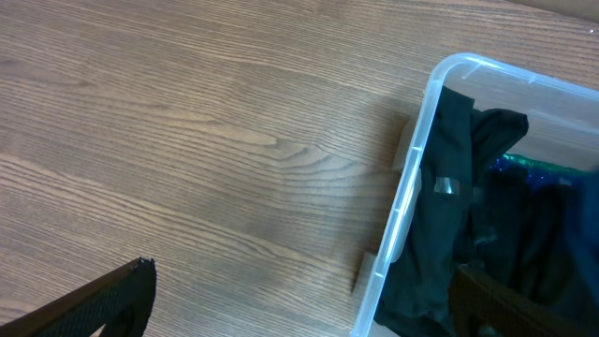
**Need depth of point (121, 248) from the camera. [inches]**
14.7

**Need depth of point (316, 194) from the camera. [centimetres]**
37.2

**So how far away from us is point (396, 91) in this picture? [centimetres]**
38.2

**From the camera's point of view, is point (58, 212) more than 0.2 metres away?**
yes

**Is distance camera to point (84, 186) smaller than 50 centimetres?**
yes

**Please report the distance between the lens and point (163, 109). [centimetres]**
39.0

